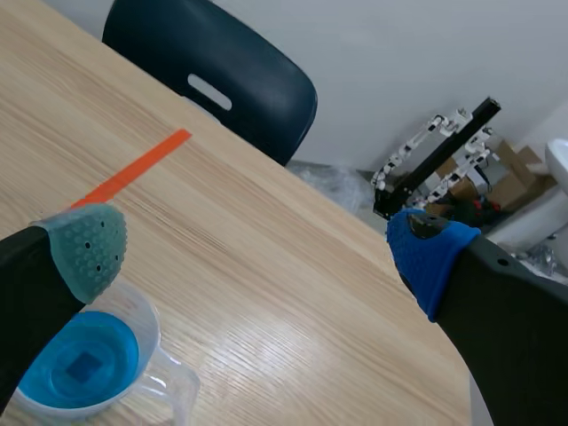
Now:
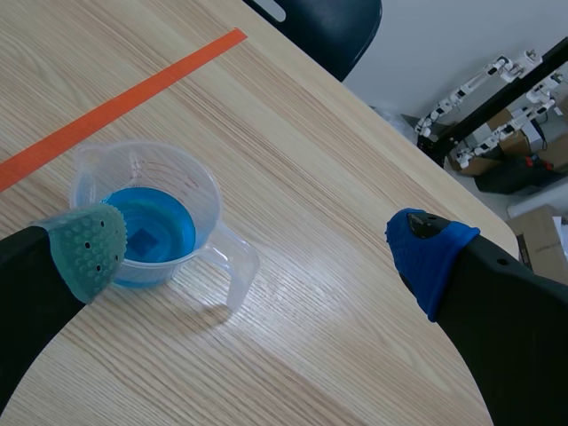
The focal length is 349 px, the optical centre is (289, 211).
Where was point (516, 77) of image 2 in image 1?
[453, 132]
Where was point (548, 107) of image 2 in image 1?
[485, 156]
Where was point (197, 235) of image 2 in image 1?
[140, 354]
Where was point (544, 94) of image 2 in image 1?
[479, 145]
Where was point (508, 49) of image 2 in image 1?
[442, 106]
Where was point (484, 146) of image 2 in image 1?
[435, 194]
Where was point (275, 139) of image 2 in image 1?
[221, 234]
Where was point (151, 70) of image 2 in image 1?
[96, 181]
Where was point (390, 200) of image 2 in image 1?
[336, 277]
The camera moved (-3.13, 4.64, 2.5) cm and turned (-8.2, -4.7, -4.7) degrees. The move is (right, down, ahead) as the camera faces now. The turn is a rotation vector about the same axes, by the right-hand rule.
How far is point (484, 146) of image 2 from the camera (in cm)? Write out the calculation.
Match in image 1: (435, 194)
Lens distortion: small
Corrected for the turn = (435, 194) rotated by (8.2, 4.7, 4.7) degrees = (476, 156)
Parallax in y = 156 − 146 = 10 px
Pixels from centre = 156 − 211 = -55 px
Depth = (focal length × move down − pixels from centre × move ahead) / parallax = (349 × 4.64 − (-55) × 2.5) / 10 = (1619.36 − (-137.5)) / 10 = 1756.86 / 10 = 175.7 cm
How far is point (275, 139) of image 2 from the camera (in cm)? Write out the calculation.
Match in image 1: (221, 234)
Lens distortion: small
Corrected for the turn = (221, 234) rotated by (8.2, 4.7, 4.7) degrees = (251, 180)
Parallax in y = 180 − 139 = 41 px
Pixels from centre = 180 − 211 = -31 px
Depth = (focal length × move down − pixels from centre × move ahead) / parallax = (349 × 4.64 − (-31) × 2.5) / 41 = (1619.36 − (-77.5)) / 41 = 1696.86 / 41 = 41.4 cm
